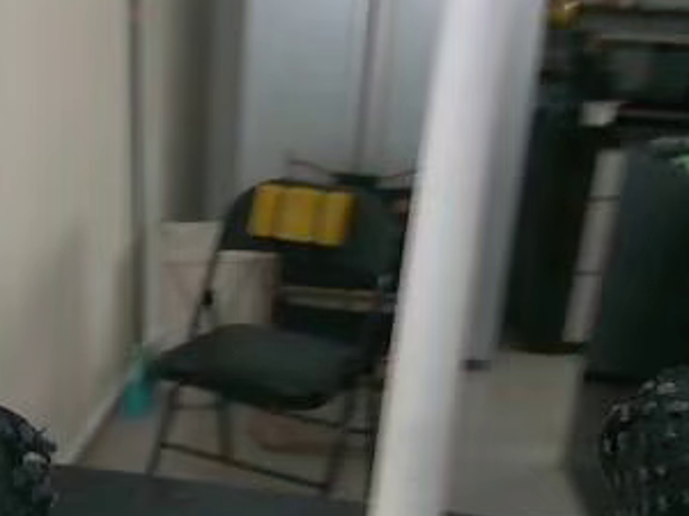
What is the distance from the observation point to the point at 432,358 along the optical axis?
1.636 ft

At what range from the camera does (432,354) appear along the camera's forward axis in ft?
1.632

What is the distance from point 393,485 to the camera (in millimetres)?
517

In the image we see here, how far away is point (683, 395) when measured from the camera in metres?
0.093
